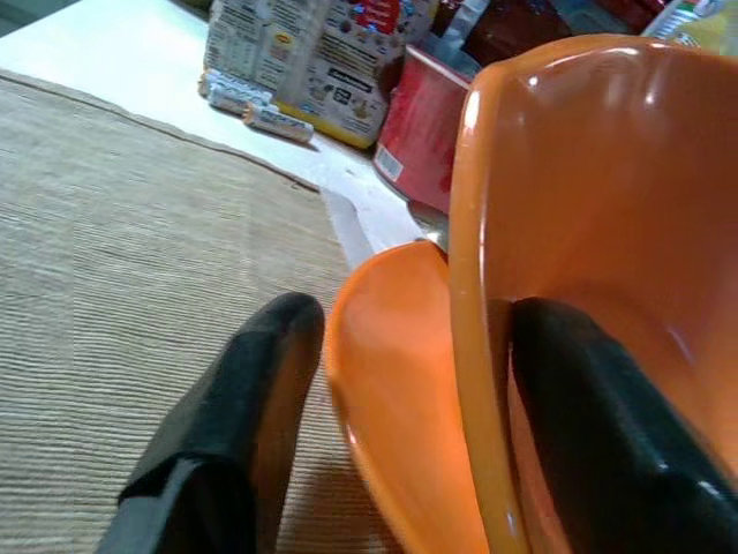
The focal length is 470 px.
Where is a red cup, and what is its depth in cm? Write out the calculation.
Position in the image: (413, 158)
Endpoints: (407, 197), (444, 66)
Size in the image = √((444 − 407)² + (197 − 66)²) = 136 px
True size ≈ 8.8 cm
Distance from the camera = focal length × true size ÷ size in the image = 470 × 8.8 ÷ 136 = 30.4 cm
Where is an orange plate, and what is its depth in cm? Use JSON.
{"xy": [388, 339], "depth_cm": 15.2}
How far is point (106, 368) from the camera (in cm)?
11.2
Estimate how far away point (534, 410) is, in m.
0.087
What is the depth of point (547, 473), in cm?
8.1
